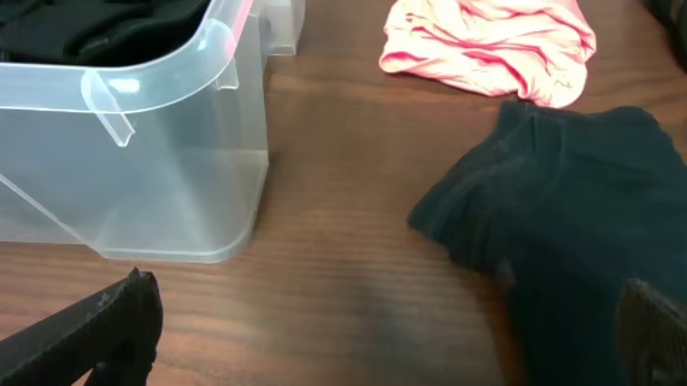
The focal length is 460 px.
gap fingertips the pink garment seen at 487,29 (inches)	10.4
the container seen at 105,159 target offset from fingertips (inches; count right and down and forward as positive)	-3.8, 0.0, 2.7
